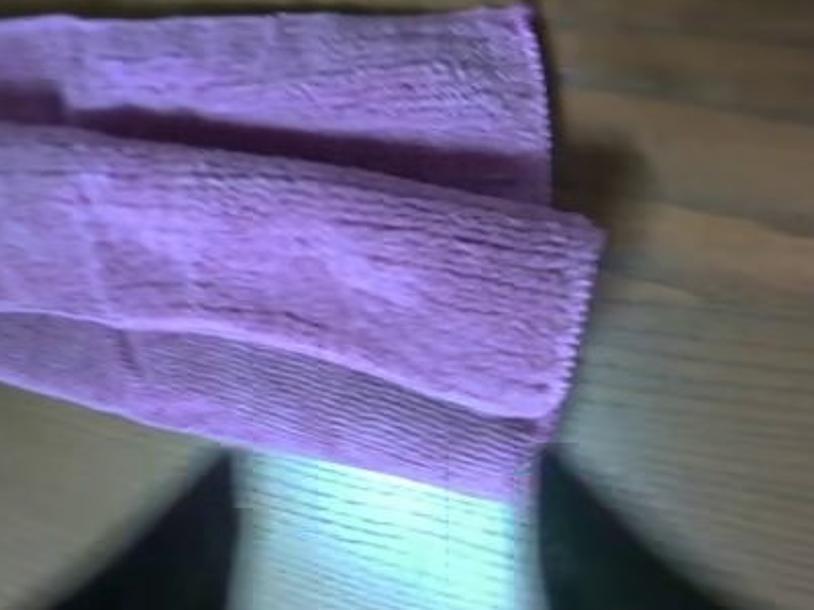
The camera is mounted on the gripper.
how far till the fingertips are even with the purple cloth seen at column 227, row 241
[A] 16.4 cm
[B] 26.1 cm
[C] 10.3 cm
[C]
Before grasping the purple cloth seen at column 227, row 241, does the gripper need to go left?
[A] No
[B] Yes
[B]
